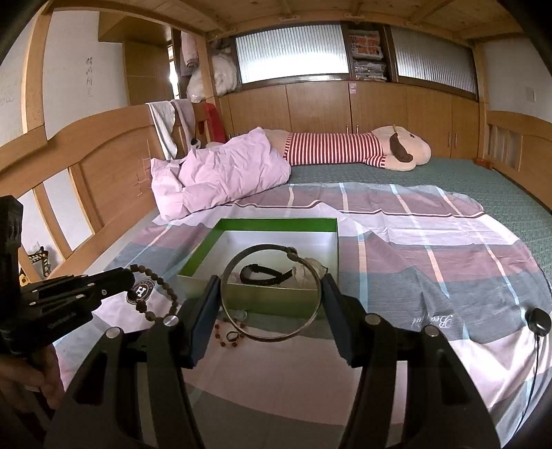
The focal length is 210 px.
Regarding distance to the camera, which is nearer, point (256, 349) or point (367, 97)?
point (256, 349)

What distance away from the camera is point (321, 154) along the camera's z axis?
1033 millimetres

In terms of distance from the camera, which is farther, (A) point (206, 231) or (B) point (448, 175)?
(B) point (448, 175)

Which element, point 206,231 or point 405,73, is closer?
point 206,231

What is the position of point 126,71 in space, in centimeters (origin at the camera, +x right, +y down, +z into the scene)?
(-153.7, -161.0, 137.0)

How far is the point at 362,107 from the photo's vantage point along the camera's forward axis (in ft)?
3.47

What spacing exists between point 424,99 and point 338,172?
2.840ft

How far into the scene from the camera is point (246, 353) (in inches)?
10.79

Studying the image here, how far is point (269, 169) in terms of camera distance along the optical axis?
2.590ft

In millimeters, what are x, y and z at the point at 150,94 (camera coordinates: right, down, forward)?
(-1427, -1532, 1837)

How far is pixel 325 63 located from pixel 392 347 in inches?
57.36

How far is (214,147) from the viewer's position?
0.84 meters

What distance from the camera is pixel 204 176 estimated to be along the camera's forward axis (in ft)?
2.44

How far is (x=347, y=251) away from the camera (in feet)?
1.46

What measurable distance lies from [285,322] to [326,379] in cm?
11.9

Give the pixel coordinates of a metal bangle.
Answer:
(242, 329)

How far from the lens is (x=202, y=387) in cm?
22.4

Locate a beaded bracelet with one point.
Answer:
(162, 293)

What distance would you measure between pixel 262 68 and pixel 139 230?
1200mm
